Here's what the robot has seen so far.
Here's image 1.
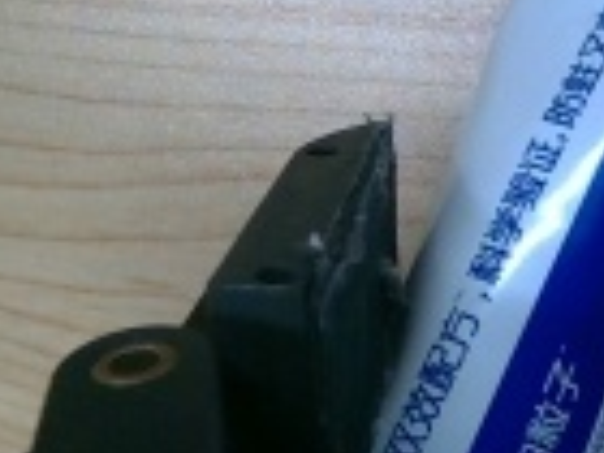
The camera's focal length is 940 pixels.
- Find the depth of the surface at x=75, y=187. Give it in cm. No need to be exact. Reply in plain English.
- The distance between the camera and the surface at x=75, y=187 comes out to 13 centimetres.
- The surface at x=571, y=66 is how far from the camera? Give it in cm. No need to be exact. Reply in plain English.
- In this image, the depth of the surface at x=571, y=66 is roughly 10 centimetres.
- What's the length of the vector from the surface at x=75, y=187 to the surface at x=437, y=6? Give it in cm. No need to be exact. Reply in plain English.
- Taking depth into account, the surface at x=75, y=187 and the surface at x=437, y=6 are 5 centimetres apart.
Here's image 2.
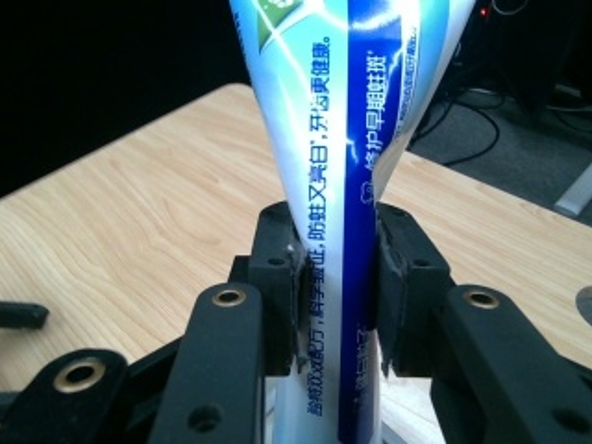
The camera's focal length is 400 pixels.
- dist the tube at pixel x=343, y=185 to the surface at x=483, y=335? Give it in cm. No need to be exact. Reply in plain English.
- The 3D distance between the tube at pixel x=343, y=185 and the surface at x=483, y=335 comes to 4 centimetres.
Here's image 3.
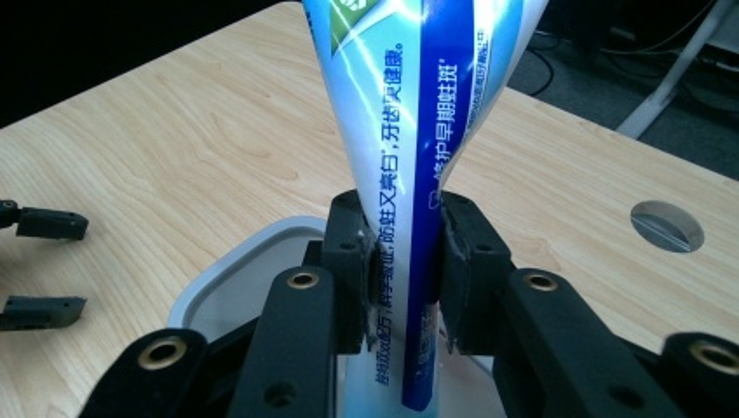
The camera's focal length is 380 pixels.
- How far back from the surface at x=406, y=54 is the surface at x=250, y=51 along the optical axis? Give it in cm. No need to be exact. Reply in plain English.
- Taking the surface at x=406, y=54 as the reference, the surface at x=250, y=51 is farther away by 39 centimetres.
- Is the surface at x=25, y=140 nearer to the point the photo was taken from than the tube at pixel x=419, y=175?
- no
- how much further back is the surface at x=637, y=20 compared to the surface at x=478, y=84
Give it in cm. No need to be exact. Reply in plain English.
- Along the optical axis, the surface at x=637, y=20 lies beyond the surface at x=478, y=84 by 155 centimetres.
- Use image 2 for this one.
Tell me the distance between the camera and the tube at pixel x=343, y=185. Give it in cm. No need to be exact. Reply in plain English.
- The tube at pixel x=343, y=185 is at a depth of 8 centimetres.
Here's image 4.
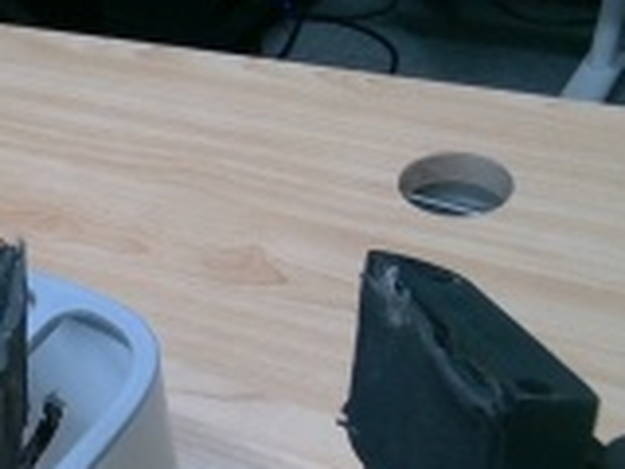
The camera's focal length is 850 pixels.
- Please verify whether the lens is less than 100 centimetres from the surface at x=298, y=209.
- yes
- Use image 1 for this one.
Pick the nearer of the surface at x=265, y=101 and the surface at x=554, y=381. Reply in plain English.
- Of the surface at x=265, y=101 and the surface at x=554, y=381, the camera is closer to the surface at x=554, y=381.
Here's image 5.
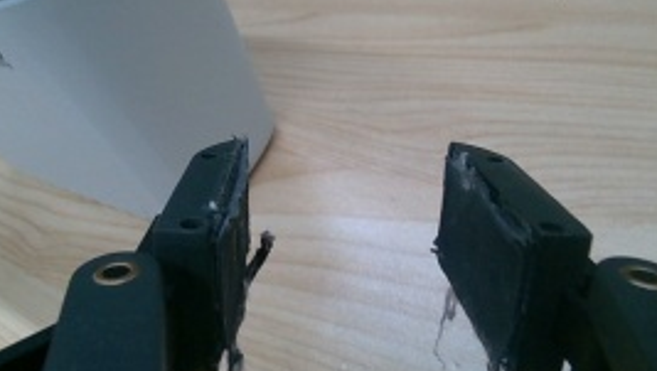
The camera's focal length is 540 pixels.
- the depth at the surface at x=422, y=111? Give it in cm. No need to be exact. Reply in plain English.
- The camera depth at the surface at x=422, y=111 is 22 centimetres.
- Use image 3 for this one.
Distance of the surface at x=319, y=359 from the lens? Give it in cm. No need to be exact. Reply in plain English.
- The depth of the surface at x=319, y=359 is 5 centimetres.
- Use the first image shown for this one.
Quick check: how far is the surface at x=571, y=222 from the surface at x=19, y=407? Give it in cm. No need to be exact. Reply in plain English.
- Straight-line distance, the surface at x=571, y=222 to the surface at x=19, y=407: 7 centimetres.
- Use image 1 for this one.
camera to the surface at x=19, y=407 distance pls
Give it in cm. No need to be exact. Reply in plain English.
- The distance between the camera and the surface at x=19, y=407 comes out to 13 centimetres.
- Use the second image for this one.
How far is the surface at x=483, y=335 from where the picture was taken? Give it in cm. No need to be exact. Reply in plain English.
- Measured from the camera, the surface at x=483, y=335 is 6 centimetres away.
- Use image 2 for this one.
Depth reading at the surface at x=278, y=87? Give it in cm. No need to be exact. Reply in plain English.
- The camera sees the surface at x=278, y=87 at a depth of 8 centimetres.
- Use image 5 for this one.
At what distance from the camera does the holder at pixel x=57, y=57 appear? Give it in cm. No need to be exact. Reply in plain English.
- From where the picture was taken, the holder at pixel x=57, y=57 is about 14 centimetres away.
